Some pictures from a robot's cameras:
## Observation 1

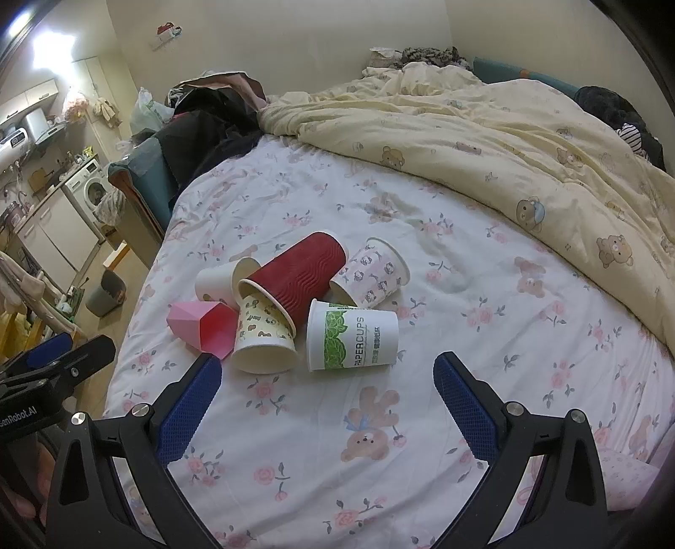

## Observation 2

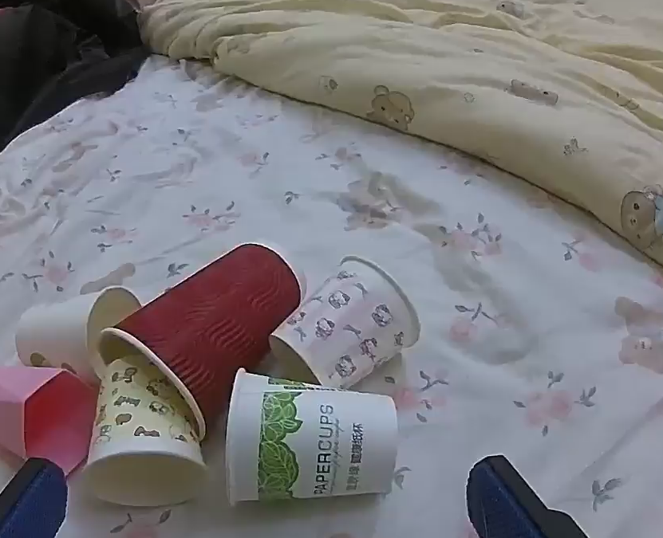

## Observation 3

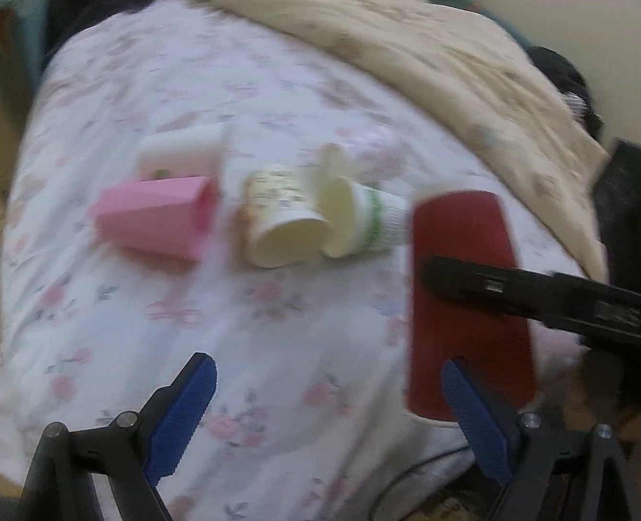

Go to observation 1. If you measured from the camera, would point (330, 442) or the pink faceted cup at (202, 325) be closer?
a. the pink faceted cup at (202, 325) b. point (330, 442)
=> b
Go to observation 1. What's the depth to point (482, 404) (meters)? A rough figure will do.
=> 0.07 meters.
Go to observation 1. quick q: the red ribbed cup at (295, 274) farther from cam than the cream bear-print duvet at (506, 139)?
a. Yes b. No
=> b
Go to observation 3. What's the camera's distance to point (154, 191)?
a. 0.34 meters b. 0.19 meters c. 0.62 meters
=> b
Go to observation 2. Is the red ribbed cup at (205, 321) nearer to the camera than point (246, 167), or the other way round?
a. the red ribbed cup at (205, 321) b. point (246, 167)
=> a
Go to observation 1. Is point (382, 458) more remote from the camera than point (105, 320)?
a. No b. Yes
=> a
